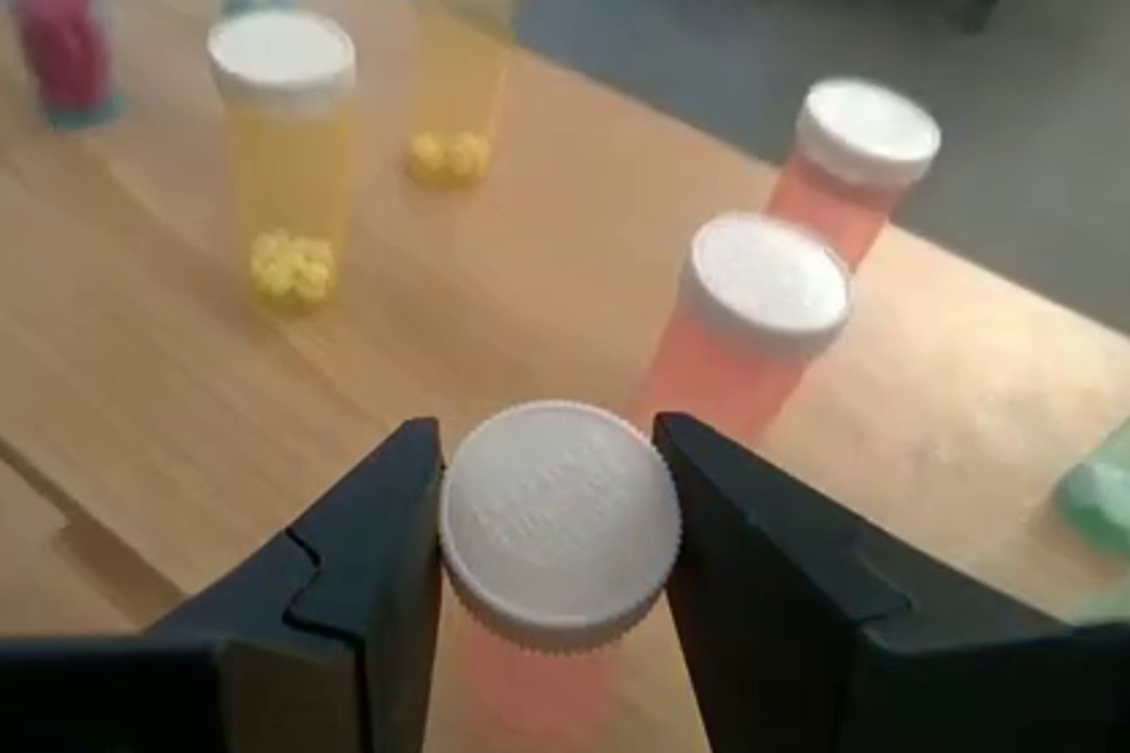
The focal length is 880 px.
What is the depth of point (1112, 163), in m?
2.11
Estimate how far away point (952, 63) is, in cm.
235.8
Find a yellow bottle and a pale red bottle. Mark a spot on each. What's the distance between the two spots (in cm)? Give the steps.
Yellow bottle: at (283, 60), depth ≈ 15.9 cm
Pale red bottle: at (868, 142), depth ≈ 16.4 cm
Difference in the image plane ≈ 10.9 cm
Depth difference = 16.4 - 15.9 = 0.5 cm
Total distance = sqrt(difference in the image plane^2 + depth difference^2) = sqrt(10.9^2 + 0.5^2) = 10.9 cm
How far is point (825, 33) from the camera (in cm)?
240.2
